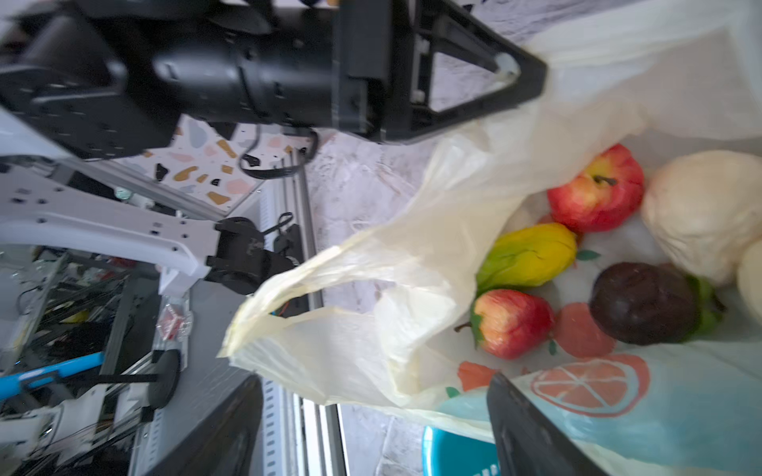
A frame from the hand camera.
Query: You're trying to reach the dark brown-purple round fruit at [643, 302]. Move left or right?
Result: right
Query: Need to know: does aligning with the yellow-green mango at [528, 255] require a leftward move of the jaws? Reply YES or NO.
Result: NO
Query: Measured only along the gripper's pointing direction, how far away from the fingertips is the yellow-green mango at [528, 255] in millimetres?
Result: 141 millimeters
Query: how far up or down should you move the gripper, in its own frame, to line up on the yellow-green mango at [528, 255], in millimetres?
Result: down: 34 millimeters
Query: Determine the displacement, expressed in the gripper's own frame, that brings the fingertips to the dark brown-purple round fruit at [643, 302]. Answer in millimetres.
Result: right: 186 millimeters, down: 34 millimeters and forward: 80 millimeters
